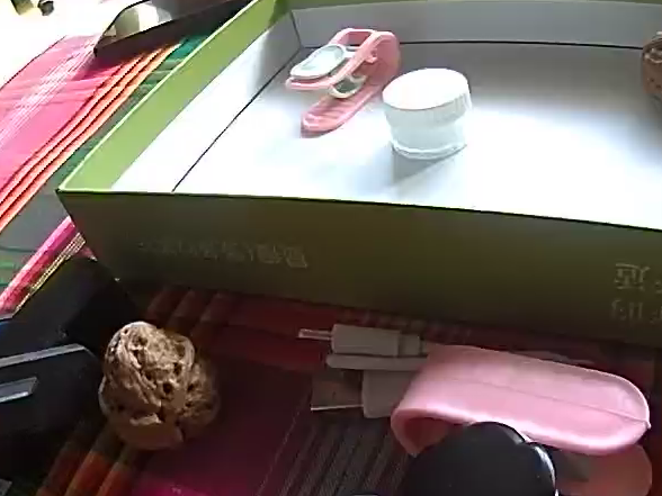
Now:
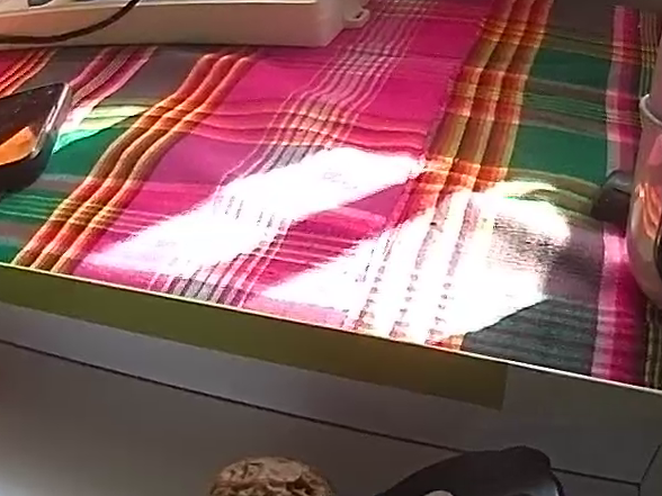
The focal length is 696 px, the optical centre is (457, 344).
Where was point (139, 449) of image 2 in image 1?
[549, 71]
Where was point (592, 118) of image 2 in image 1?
out of view
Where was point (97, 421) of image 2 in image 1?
[509, 64]
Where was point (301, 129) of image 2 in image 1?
out of view
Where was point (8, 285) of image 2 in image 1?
out of view
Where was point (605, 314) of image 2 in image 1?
out of view
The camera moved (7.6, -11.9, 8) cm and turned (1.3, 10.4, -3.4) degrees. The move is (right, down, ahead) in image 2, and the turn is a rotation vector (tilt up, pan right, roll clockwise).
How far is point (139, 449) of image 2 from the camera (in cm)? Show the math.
Match in image 1: (549, 71)
Lens distortion: too large to triangulate
Depth by eye ≈ 16.1 cm
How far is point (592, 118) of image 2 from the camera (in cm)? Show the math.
Match in image 1: out of view, so can't triangulate
Depth by eye ≈ 27.9 cm
